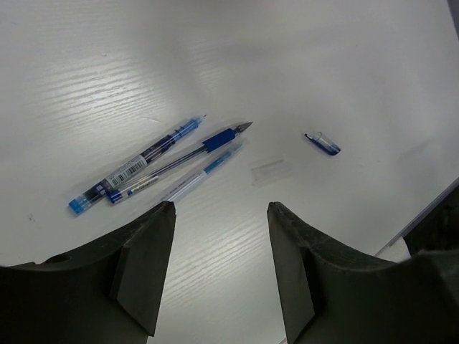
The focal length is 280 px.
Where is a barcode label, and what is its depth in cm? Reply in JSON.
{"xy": [136, 165], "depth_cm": 20.0}
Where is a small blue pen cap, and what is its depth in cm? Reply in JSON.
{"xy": [80, 203], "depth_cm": 18.1}
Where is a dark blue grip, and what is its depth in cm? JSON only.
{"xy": [226, 135], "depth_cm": 23.9}
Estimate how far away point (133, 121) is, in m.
0.208
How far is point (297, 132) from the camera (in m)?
0.284
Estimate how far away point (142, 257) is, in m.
0.096
